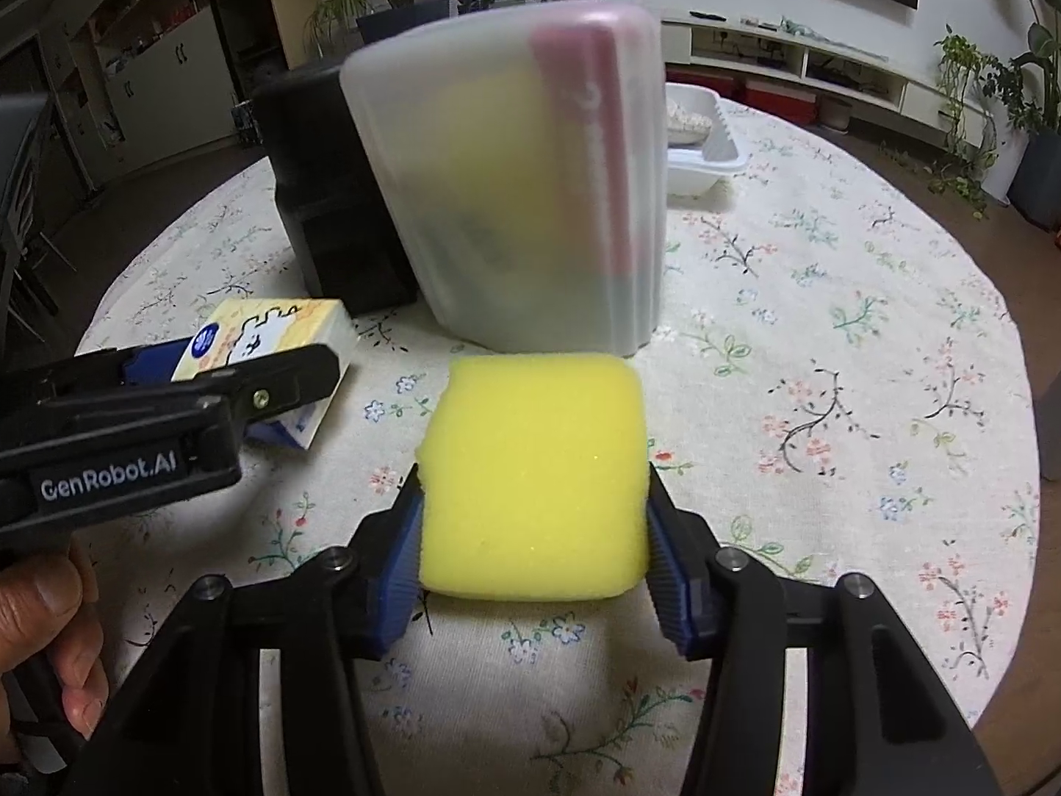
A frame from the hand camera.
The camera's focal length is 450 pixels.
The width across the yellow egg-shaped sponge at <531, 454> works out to 0.05 m.
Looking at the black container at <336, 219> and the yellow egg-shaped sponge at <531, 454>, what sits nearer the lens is the yellow egg-shaped sponge.
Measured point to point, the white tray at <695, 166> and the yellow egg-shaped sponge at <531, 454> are 0.19 m apart.
